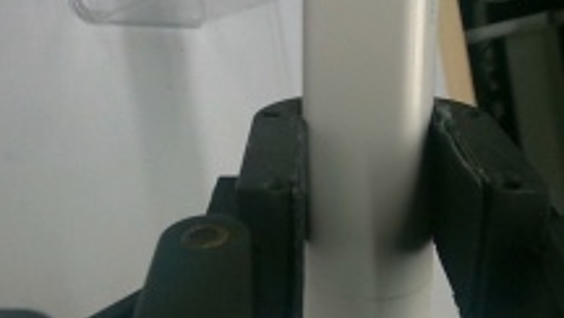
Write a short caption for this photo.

A dark gripper holds a pale, smooth cylindrical object above a light surface.

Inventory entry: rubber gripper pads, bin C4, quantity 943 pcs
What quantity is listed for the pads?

943 pcs

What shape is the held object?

It is a long cylinder with smooth, straight sides.

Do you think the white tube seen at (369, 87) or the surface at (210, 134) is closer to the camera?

The white tube seen at (369, 87).

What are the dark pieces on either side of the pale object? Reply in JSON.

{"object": "gripper fingers"}

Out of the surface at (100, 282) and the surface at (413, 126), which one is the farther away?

The surface at (100, 282).

